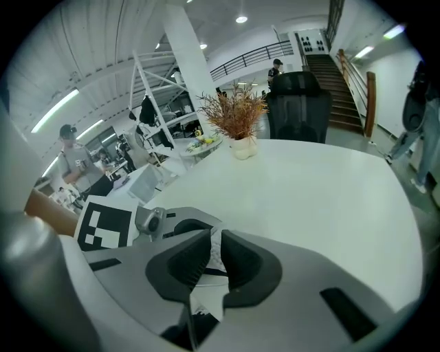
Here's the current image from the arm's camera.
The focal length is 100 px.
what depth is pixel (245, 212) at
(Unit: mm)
220 millimetres
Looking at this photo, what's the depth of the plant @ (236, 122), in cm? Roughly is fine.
29 centimetres
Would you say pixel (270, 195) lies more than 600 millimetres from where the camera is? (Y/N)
N
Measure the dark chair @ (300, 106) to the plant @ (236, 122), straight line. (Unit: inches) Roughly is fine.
26 inches
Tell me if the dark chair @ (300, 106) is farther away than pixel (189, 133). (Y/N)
N
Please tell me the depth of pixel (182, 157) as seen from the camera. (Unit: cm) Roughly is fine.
118 centimetres
